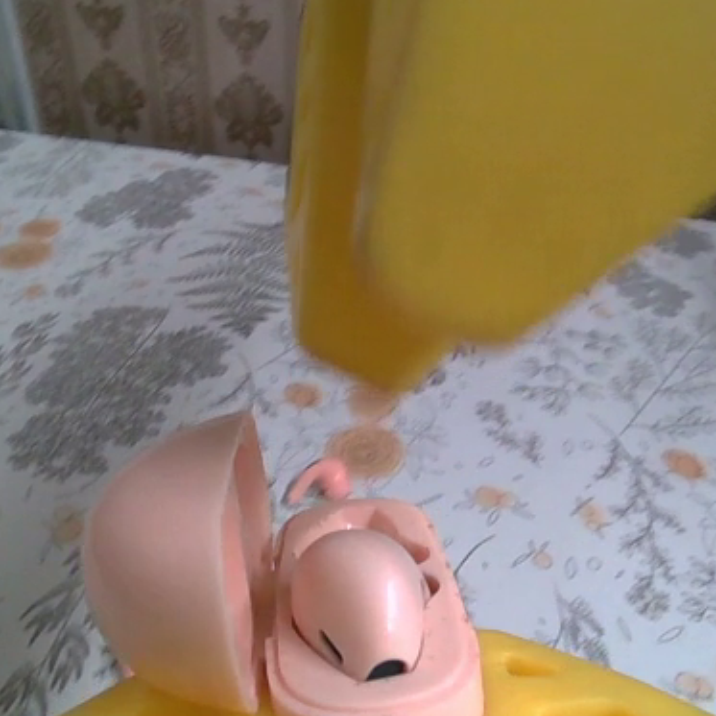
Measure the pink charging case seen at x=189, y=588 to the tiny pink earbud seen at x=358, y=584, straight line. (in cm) ~1.5 cm
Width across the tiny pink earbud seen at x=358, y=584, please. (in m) ~0.012 m
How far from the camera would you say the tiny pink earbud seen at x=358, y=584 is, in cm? ~6.8 cm
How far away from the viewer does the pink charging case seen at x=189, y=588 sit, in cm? ~6.2 cm
